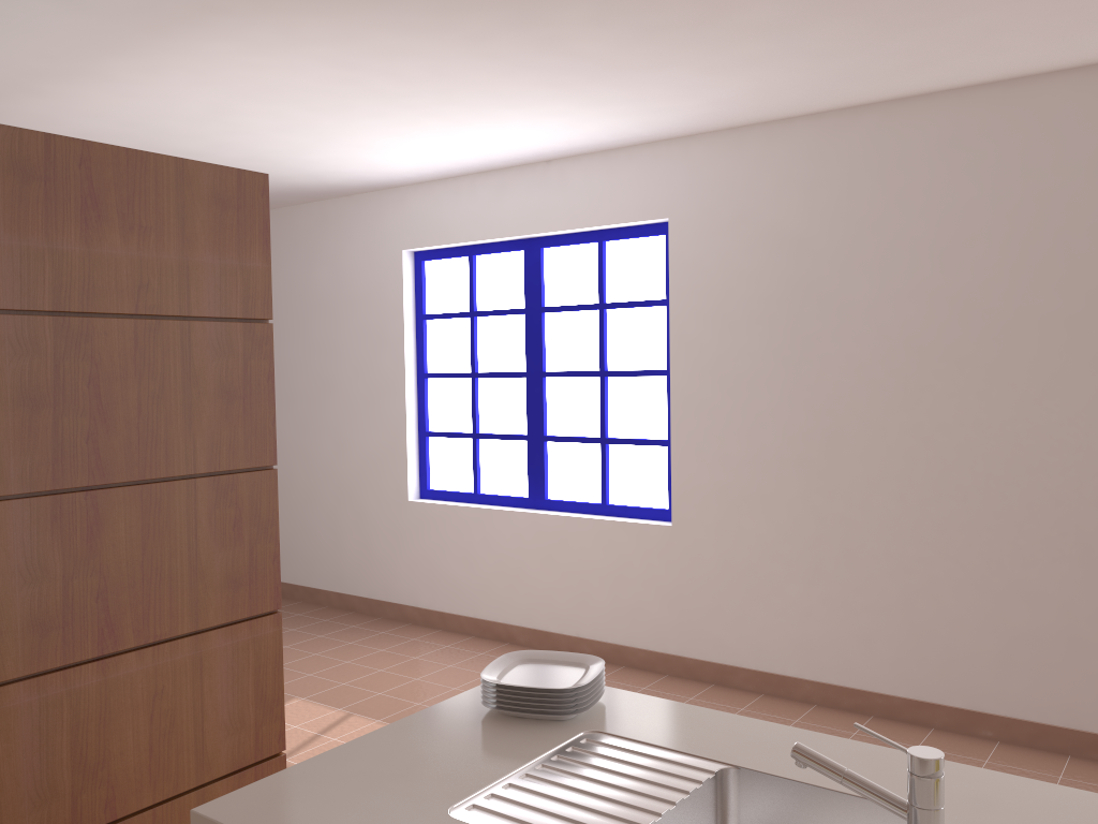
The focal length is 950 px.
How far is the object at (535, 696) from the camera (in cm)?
187.3
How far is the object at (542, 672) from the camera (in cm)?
187.1
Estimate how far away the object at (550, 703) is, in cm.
187.4
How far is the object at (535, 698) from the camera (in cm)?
187.3
